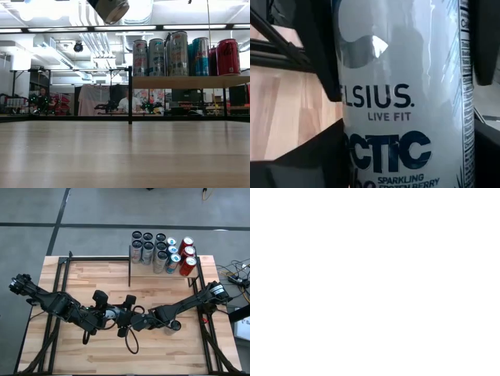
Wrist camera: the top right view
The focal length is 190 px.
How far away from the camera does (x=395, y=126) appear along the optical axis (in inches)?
2.54

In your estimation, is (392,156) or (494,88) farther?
(494,88)

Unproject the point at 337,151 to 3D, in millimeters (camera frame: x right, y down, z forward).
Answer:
(-14, 22, 75)

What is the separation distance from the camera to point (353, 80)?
6.9 centimetres

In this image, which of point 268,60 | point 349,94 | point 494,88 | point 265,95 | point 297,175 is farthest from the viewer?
point 494,88

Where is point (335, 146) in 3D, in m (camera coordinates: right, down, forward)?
(-0.014, 0.019, 0.073)

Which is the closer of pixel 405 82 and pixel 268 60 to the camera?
pixel 405 82

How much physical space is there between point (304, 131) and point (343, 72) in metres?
0.332

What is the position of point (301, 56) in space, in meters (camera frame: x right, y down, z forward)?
(-0.171, -0.087, 0.460)

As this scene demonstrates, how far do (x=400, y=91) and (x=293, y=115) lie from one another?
368 millimetres

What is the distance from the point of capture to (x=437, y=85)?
0.063 meters

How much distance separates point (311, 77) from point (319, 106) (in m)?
0.093

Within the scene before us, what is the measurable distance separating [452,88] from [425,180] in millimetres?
33

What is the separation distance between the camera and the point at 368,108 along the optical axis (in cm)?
6.7

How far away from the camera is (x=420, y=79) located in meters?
0.062

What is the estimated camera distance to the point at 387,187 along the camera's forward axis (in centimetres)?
6.6

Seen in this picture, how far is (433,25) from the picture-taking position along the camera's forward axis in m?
0.061

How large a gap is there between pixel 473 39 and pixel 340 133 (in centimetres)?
6.4

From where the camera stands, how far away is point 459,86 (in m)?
0.066

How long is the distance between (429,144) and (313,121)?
359 mm

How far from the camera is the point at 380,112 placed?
6.5 centimetres

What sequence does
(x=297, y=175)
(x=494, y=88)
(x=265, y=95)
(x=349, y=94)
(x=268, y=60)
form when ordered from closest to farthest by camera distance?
1. (x=297, y=175)
2. (x=349, y=94)
3. (x=265, y=95)
4. (x=268, y=60)
5. (x=494, y=88)

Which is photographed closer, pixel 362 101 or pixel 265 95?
pixel 362 101
